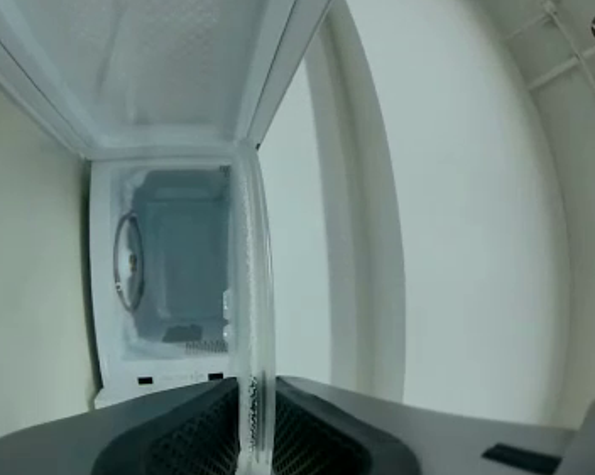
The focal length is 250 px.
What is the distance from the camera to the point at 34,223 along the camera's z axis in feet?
0.609

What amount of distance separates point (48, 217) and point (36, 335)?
0.458 feet

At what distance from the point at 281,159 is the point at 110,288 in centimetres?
65.3

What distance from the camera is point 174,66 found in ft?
0.596

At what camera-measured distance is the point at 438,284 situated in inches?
30.73

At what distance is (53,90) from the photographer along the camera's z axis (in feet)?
0.494

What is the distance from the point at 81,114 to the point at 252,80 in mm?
181

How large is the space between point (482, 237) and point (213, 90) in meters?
1.059

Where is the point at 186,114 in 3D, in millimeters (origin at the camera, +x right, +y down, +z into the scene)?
(-114, -136, 244)

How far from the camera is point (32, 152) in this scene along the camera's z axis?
177 mm

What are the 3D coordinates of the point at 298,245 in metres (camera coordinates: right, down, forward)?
(0.003, 0.026, 0.788)

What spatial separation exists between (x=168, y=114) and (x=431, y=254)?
801mm

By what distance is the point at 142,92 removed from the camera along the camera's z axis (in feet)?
0.648

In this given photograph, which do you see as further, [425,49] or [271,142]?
[425,49]

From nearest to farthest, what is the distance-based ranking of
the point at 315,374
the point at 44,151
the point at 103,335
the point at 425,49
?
the point at 44,151, the point at 103,335, the point at 315,374, the point at 425,49

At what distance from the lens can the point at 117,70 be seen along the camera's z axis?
0.537ft

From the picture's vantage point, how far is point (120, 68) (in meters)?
0.163

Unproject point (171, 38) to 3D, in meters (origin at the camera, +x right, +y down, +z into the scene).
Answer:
(-0.090, -0.158, 0.155)

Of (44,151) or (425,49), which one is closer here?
(44,151)

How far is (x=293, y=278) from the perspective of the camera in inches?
30.17

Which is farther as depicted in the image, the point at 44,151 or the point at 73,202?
the point at 73,202

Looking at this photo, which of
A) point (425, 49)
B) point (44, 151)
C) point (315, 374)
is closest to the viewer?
point (44, 151)

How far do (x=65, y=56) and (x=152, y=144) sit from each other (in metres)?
0.154
